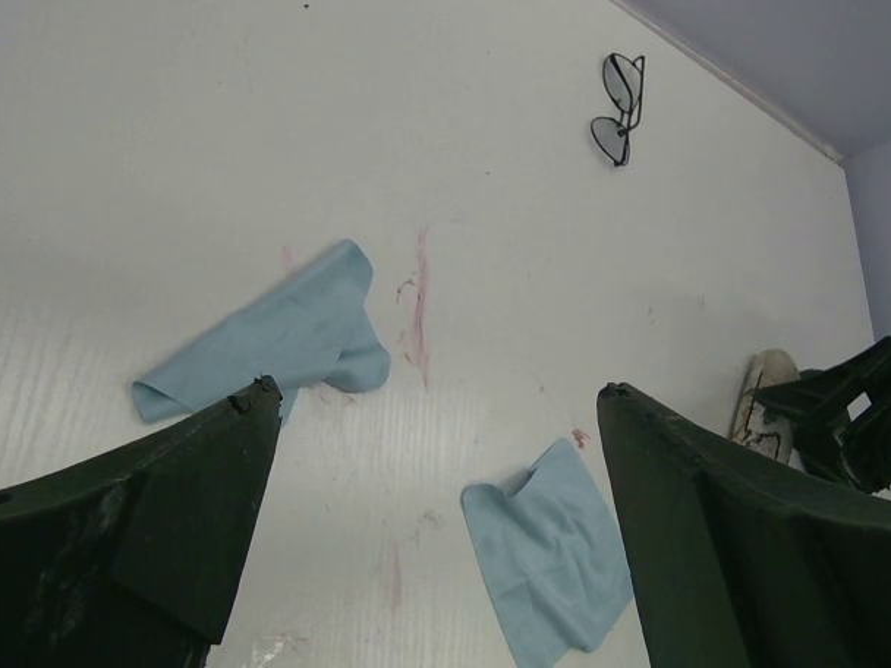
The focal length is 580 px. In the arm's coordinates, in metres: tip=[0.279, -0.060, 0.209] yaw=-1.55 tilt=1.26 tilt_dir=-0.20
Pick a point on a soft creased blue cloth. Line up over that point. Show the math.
Soft creased blue cloth: pixel (547, 539)
Where the gripper would land: (249, 456)
Offset right in the image ≈ 0.206 m
Offset up in the image ≈ -0.047 m
Image right, in the arm's axes = (cos(yaw), sin(yaw)) = (cos(-1.55), sin(-1.55)) = (0.021, -1.000)
Image up, in the arm's axes = (-sin(yaw), cos(yaw)) = (1.000, 0.021)
Move = offset right × image right + offset up × image up = 0.206 × (0.021, -1.000) + (-0.047) × (1.000, 0.021) = (-0.043, -0.207) m
Target = tip + move = (0.279, -0.060) + (-0.043, -0.207) = (0.236, -0.267) m
Distance to move = √((-0.043)² + (-0.207)²) = 0.211 m
Lined up to begin with (within 0.02 m)? 0.211 ≥ 0.02, so no
